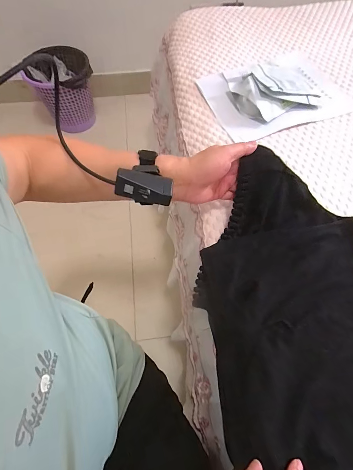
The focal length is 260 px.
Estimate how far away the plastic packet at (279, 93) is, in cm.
55.4
